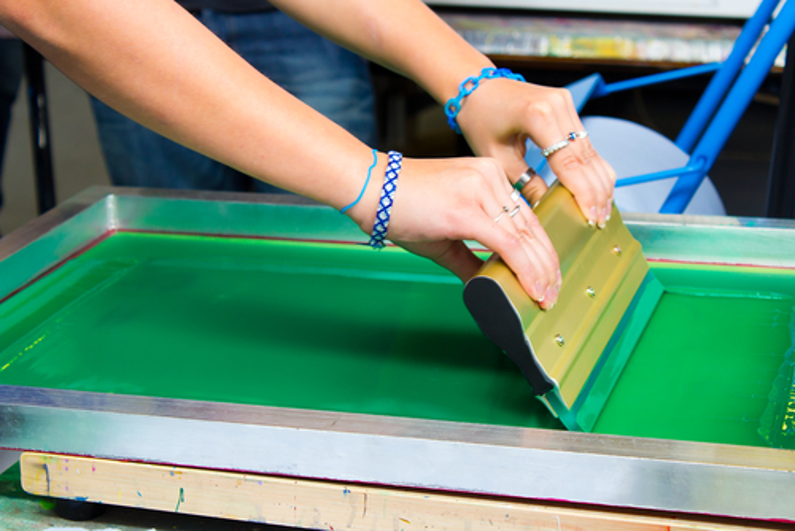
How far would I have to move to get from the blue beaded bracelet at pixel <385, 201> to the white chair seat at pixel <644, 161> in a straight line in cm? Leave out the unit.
50.4
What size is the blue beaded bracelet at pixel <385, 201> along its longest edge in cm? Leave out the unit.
5.9
